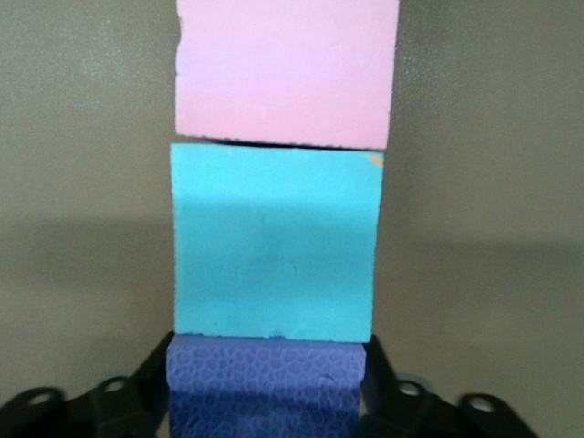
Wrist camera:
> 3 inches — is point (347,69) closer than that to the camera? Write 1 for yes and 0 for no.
0
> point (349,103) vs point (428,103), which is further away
Point (428,103).
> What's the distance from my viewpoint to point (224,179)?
Around 4.0 inches.
